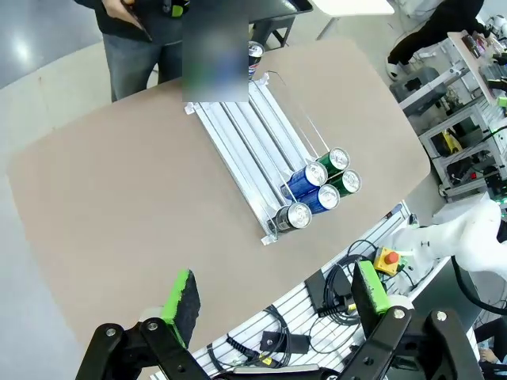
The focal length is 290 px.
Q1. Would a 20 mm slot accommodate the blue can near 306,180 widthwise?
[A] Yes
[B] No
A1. [B] No

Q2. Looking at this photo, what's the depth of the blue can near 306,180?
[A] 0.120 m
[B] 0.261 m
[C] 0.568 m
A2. [C] 0.568 m

